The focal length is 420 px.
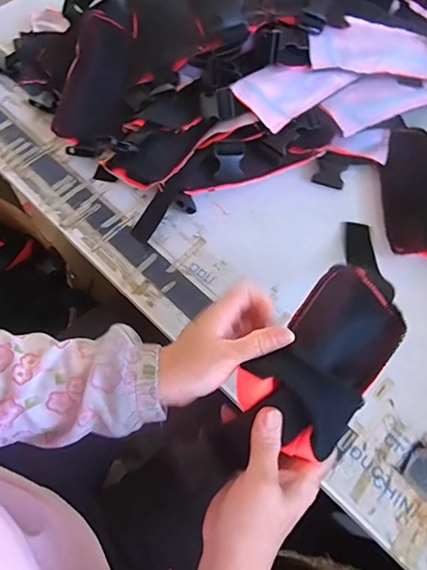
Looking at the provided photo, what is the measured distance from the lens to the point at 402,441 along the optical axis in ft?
1.65

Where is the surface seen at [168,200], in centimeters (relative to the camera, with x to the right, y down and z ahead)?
(-6.4, -11.9, 56.8)

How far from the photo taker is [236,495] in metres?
0.33

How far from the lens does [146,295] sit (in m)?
0.55

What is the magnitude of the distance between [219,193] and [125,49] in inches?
12.56

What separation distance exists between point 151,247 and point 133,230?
0.124 ft

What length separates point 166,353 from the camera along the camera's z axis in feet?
1.21

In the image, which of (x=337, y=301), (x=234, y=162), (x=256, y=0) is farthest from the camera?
(x=256, y=0)

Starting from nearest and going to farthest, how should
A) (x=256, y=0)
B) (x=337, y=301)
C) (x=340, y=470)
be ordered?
(x=337, y=301) → (x=340, y=470) → (x=256, y=0)

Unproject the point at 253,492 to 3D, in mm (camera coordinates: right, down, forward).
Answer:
(28, 150, 327)

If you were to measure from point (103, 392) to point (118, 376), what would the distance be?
0.69 inches

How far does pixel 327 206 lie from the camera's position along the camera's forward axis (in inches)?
24.45

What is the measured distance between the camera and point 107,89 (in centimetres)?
65.4

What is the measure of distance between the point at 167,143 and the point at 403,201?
35.3 centimetres

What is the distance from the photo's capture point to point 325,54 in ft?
2.06

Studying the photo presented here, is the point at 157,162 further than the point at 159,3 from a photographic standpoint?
No

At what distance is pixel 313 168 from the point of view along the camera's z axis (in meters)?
0.63

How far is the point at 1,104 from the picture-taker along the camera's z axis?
26.33 inches

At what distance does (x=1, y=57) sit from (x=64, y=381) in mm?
701

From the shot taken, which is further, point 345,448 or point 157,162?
point 157,162

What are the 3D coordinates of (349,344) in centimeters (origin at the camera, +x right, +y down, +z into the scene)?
(11.9, 5.0, 39.0)

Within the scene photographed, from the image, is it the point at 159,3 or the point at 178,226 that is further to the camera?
the point at 159,3

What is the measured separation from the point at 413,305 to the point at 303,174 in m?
0.24
